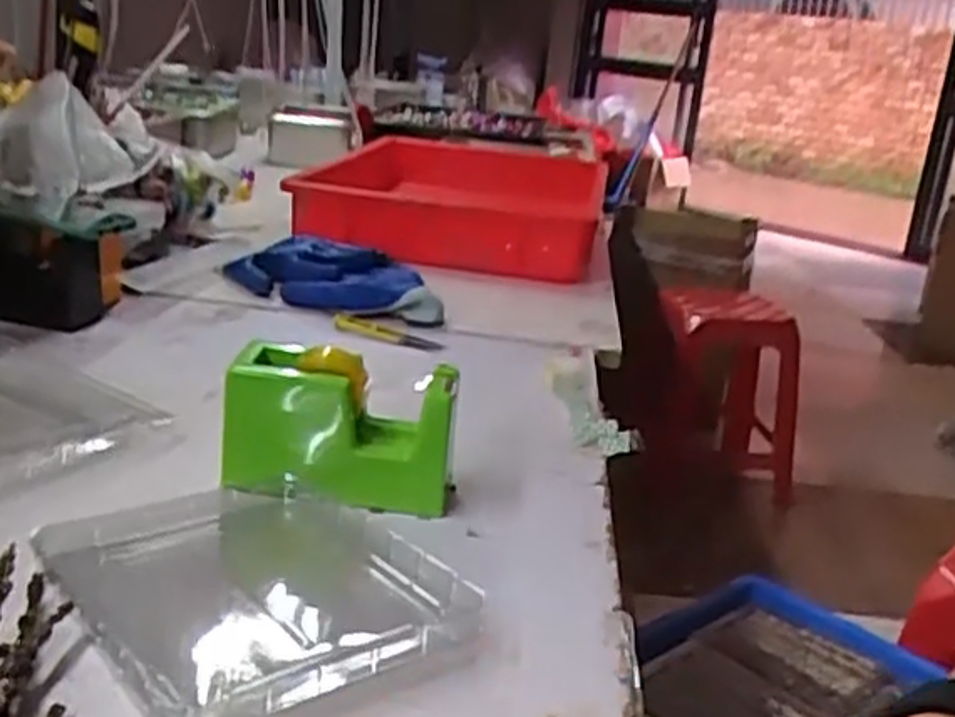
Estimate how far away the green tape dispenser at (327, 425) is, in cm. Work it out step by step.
Edge pixels: (223, 411), (452, 443)
Physical size ≈ 13.5 cm
Size in pixels = √((452 - 223)² + (443 - 411)²) = 231 px
Focal length ≈ 1010 px
Depth = focal length · physical size / size in pixels = 1010 · 13.5 / 231 = 59.0 cm
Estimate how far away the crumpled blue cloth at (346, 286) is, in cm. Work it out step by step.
Edge pixels: (222, 269), (442, 305)
Physical size ≈ 21.3 cm
Size in pixels = √((442 - 222)² + (305 - 269)²) = 223 px
Depth = focal length · physical size / size in pixels = 1010 · 21.3 / 223 = 96.5 cm
